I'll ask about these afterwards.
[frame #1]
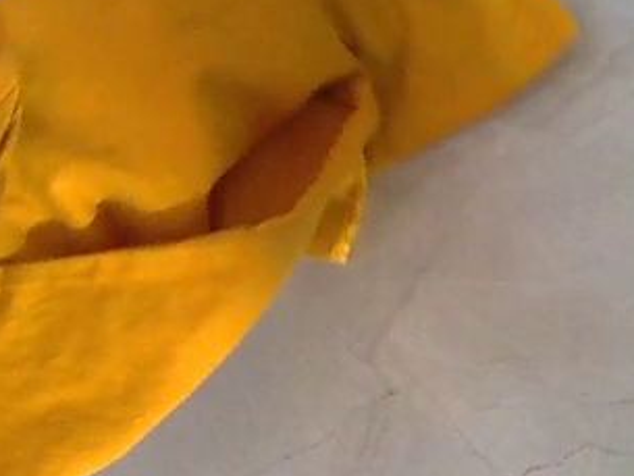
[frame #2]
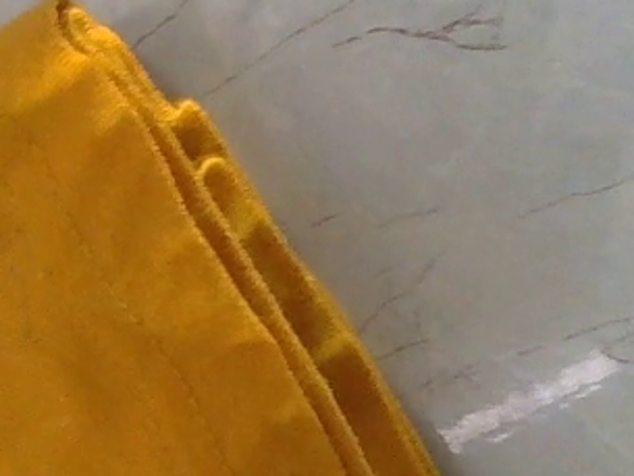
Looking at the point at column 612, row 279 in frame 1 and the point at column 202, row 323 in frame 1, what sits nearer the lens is the point at column 202, row 323 in frame 1.
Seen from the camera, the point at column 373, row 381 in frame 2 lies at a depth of one hundred sixteen millimetres.
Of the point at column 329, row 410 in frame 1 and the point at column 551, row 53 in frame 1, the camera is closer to the point at column 551, row 53 in frame 1.
